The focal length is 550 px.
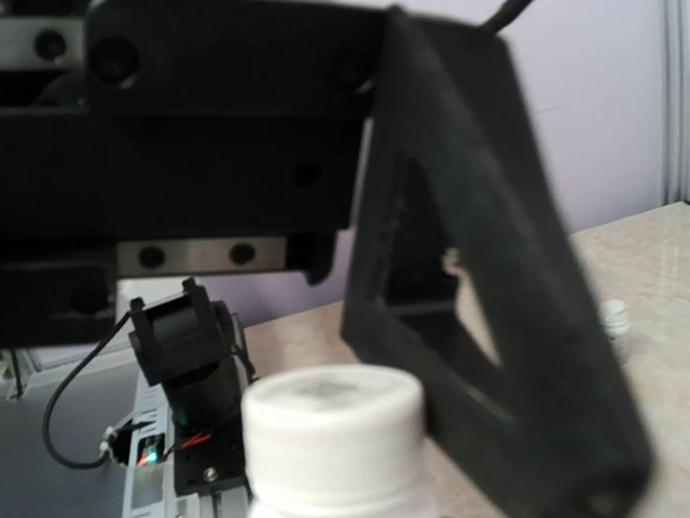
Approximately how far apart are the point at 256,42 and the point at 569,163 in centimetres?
79.8

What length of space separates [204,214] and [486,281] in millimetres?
60

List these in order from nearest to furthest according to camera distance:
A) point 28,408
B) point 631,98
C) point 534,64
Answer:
point 28,408
point 534,64
point 631,98

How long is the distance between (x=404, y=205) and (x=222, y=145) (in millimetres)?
34

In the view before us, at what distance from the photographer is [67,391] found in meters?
0.62

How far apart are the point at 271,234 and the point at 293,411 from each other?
0.06m

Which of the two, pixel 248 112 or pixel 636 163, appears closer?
pixel 248 112

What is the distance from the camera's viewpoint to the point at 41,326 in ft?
0.32

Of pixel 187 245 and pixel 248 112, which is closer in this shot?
pixel 248 112

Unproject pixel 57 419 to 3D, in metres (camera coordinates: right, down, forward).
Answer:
(-0.321, 0.181, 0.571)

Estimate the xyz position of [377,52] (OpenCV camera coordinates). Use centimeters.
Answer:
(0.7, -3.6, 9.2)

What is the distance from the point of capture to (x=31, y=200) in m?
0.09

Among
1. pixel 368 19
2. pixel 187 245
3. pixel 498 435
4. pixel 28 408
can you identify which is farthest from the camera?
pixel 28 408

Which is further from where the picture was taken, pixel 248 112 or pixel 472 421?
pixel 248 112

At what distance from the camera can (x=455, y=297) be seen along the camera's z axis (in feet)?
0.34

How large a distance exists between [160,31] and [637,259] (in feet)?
2.35

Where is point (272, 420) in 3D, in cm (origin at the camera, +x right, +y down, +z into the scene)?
(-0.8, 2.0, 6.6)

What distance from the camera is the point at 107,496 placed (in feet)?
1.47

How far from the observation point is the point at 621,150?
807 mm

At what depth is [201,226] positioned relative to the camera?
10.4cm

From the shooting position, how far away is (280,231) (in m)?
0.11

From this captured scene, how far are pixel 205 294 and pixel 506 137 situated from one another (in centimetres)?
39.4

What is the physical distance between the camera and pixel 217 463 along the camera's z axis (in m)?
0.46
